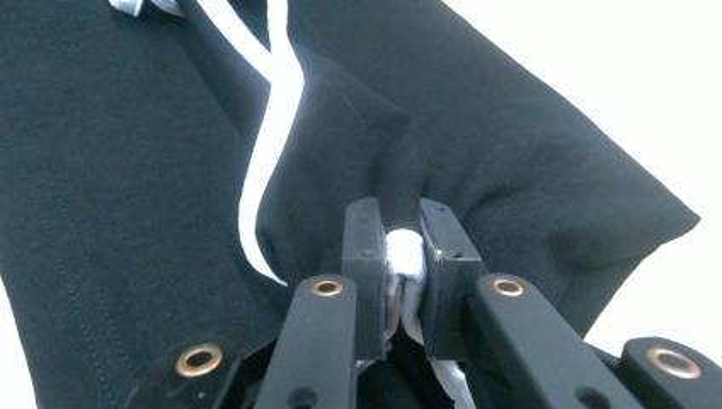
distance from camera to the garment near (128, 171) - 5.9 inches.
the spot at pixel (557, 133) depth beyond the spot at pixel (366, 208) - 2.6 inches.
the spot at pixel (528, 53) depth value - 8.5 inches.
depth at the spot at pixel (309, 246) - 4.8 inches.
the spot at pixel (266, 33) distance from viewpoint - 7.8 inches.
closer: the spot at pixel (315, 120) or the spot at pixel (554, 292) - The spot at pixel (554, 292).
the spot at pixel (557, 133)–the garment near (128, 171) distance - 7.2 inches.
